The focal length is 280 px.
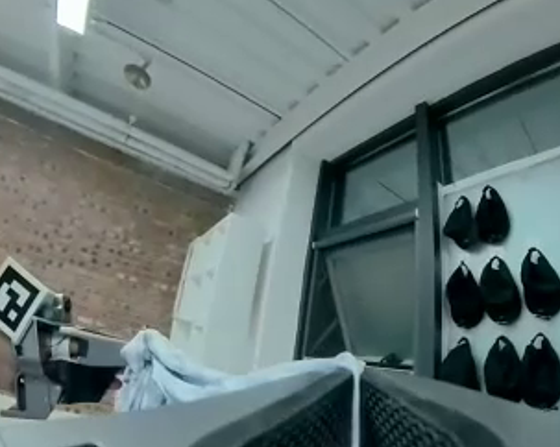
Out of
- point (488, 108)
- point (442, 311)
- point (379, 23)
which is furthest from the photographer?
point (379, 23)

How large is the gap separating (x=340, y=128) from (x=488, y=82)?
3.274 feet

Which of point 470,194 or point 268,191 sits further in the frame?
point 268,191

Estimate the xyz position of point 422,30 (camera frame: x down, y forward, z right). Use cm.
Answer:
(-106.0, 119.5, 69.7)

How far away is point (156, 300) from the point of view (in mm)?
2421

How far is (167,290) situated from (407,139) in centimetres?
232.4

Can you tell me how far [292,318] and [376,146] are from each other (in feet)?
4.327

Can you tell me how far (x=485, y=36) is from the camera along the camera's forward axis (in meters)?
0.957

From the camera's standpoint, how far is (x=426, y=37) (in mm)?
1176

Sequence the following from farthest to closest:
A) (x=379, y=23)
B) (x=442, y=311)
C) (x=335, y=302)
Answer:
(x=335, y=302) → (x=379, y=23) → (x=442, y=311)

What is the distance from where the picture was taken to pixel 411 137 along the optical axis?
5.475 ft

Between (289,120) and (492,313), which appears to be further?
(289,120)

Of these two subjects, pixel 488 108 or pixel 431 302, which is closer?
pixel 431 302

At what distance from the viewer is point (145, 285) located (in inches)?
94.87

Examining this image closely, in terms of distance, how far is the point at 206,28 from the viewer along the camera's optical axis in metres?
1.681

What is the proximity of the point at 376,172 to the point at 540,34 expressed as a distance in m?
1.333

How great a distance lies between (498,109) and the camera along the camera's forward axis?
1.155 m

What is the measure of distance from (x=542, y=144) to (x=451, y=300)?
85.7cm

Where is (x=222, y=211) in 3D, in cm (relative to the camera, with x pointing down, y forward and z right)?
(-12.3, 296.1, -59.1)

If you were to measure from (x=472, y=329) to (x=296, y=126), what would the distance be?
182.3 centimetres

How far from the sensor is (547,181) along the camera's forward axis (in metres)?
0.789

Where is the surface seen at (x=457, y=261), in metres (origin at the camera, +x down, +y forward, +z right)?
(0.170, 1.061, 0.777)

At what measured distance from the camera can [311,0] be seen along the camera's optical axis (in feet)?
4.494
